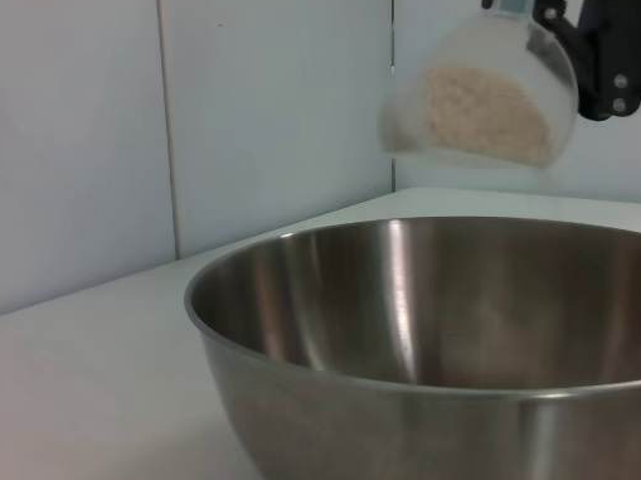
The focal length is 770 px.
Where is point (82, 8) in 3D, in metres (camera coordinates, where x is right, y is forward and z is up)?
(-0.182, 0.583, 0.178)

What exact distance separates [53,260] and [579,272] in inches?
15.85

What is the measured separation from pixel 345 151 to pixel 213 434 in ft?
1.83

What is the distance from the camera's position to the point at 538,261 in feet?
1.26

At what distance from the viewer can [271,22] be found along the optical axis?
756mm

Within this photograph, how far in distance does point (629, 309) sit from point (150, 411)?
239mm

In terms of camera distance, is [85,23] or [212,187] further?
[212,187]

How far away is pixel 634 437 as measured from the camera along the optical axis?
22.0 cm

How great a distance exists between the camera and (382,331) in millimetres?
399

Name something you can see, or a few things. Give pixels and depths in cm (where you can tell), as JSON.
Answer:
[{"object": "bowl", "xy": [446, 355], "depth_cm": 39.8}, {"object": "tilted cup", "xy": [477, 105]}]

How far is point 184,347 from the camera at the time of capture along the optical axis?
48.7cm

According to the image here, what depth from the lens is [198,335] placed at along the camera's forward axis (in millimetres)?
505

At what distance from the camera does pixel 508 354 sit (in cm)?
38.6

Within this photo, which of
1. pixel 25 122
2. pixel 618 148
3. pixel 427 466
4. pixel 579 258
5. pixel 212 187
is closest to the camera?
pixel 427 466

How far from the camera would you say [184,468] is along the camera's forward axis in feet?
1.14

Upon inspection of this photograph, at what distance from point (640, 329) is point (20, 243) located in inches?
17.04

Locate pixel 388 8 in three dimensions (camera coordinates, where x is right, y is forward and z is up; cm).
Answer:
(8.1, 92.1, 27.7)

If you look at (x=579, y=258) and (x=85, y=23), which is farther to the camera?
(x=85, y=23)
